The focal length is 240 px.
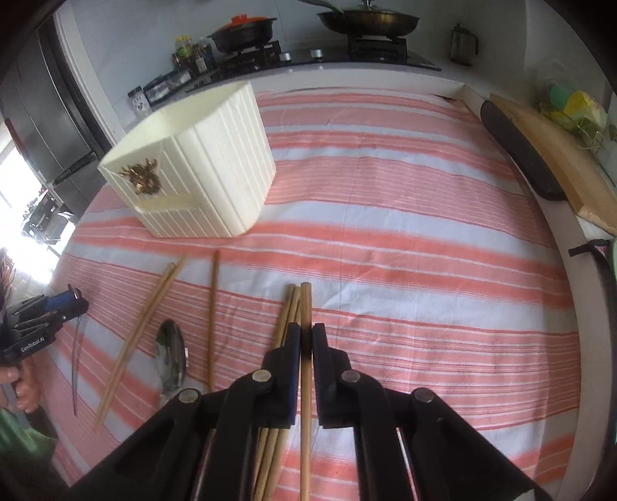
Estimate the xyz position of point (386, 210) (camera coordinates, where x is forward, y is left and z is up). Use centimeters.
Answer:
(21.7, -8.0, 5.5)

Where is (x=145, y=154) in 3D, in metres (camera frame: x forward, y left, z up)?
(0.143, 0.128, 0.090)

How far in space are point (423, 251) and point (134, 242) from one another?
347 mm

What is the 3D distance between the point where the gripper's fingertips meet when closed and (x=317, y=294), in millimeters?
62

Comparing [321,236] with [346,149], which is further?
[346,149]

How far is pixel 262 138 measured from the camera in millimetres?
228

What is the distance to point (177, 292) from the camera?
21.0 cm

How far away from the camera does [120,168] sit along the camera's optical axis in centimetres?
15.6

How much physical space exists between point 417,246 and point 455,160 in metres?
0.17

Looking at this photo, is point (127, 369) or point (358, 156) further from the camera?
point (358, 156)

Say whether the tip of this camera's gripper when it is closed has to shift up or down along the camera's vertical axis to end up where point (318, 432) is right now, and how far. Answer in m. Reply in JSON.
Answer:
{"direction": "down", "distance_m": 0.078}

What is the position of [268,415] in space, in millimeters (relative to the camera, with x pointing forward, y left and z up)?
(61, 11, -45)

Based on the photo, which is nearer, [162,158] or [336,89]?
[162,158]

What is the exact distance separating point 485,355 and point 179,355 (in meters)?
0.24

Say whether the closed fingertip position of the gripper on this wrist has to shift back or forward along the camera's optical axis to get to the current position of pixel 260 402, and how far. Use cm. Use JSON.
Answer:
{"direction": "back", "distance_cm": 6.5}

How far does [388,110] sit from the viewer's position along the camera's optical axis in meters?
0.34

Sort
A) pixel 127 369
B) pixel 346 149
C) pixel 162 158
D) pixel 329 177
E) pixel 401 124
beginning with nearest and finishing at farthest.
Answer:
1. pixel 162 158
2. pixel 127 369
3. pixel 329 177
4. pixel 346 149
5. pixel 401 124

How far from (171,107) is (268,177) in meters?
0.17

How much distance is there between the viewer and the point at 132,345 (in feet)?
0.61

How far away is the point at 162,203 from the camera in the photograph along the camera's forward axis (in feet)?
0.65

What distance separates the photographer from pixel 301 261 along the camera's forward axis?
205 mm

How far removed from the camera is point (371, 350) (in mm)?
158

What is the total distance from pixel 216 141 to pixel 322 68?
0.45 metres

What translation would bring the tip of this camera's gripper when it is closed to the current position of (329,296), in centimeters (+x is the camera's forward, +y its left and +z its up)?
(5.6, -1.9, 1.3)

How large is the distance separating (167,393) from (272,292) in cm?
13.3

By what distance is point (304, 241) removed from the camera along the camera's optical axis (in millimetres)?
214

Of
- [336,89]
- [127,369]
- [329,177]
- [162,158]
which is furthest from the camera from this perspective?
[336,89]
